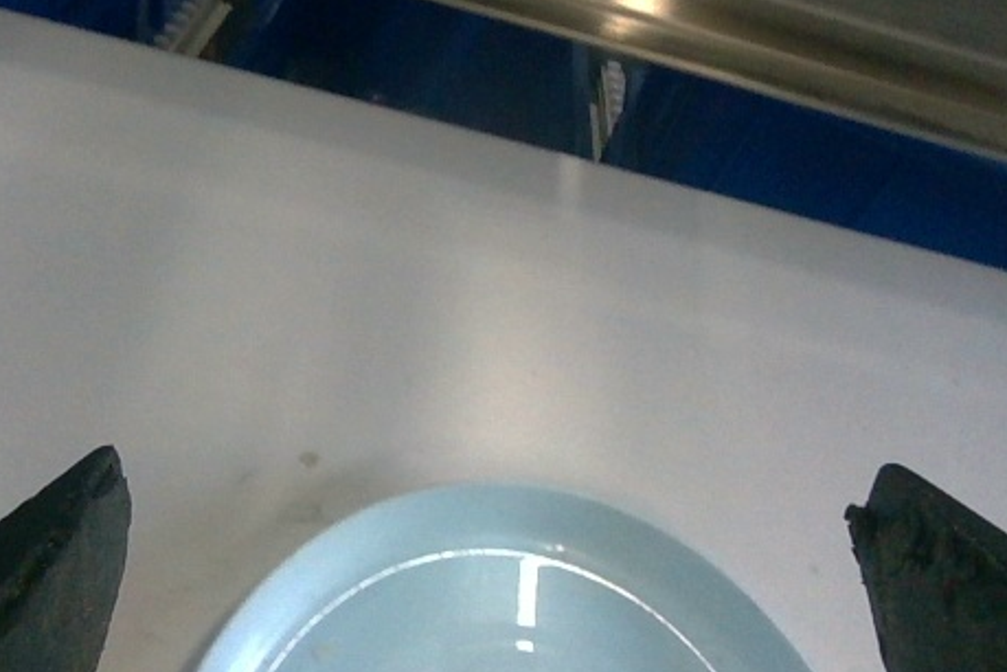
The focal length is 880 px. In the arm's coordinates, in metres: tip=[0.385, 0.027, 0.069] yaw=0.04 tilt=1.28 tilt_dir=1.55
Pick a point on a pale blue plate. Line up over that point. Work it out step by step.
Pale blue plate: pixel (356, 659)
Spot straight below the gripper: below the picture
Error right in the picture ≈ 0.005 m
Error up in the picture ≈ 0.033 m
Picture right, in the arm's axes = (cos(yaw), sin(yaw)) = (cos(0.04), sin(0.04)) = (0.999, 0.040)
Picture up, in the arm's axes = (-sin(yaw), cos(yaw)) = (-0.040, 0.999)
Move = error right × picture right + error up × picture up = 0.005 × (0.999, 0.040) + 0.033 × (-0.040, 0.999) = (0.004, 0.033) m
New position = tip + move = (0.385, 0.027) + (0.004, 0.033) = (0.389, 0.060) m
Distance to move = √(0.004² + 0.033²) = 0.033 m
Already lined up (within 0.02 m)? 0.033 ≥ 0.02, so no
